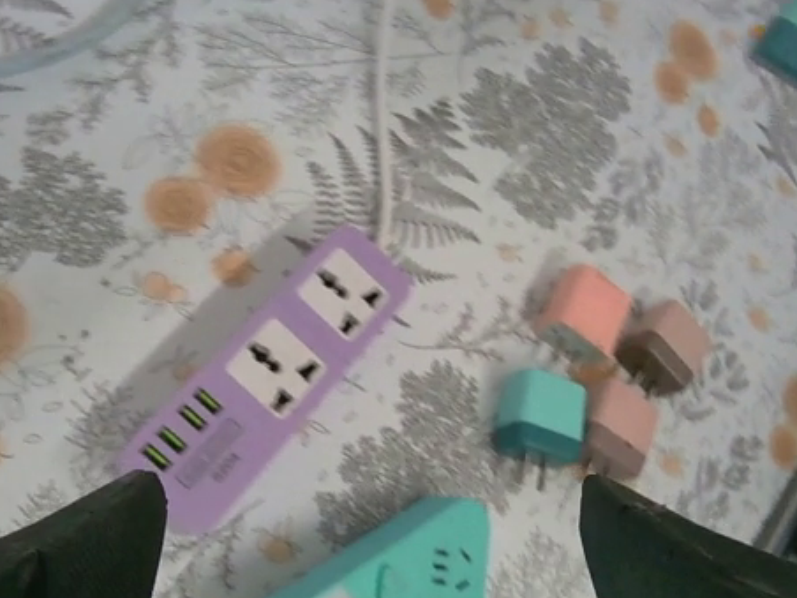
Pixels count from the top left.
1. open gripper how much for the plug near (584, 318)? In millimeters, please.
Approximately 43 mm.
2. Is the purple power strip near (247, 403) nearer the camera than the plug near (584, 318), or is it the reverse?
The purple power strip.
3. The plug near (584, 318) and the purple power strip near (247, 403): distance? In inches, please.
Approximately 7.7 in.
